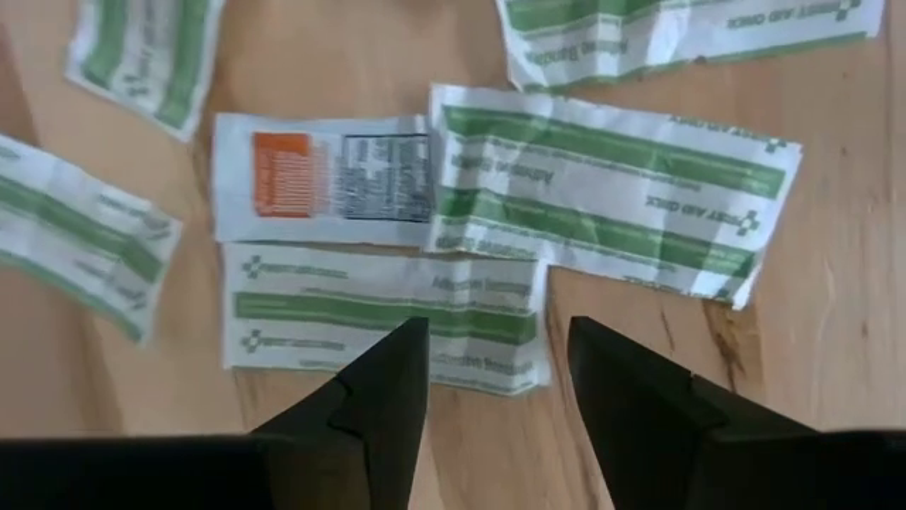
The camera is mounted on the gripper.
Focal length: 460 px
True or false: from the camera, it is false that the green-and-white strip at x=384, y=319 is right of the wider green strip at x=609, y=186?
true
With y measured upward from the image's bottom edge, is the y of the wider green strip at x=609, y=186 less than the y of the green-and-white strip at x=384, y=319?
no
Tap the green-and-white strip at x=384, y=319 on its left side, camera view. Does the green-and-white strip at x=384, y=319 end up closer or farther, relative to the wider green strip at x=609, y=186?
closer
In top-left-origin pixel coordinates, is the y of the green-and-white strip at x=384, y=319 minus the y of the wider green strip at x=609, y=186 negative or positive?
positive
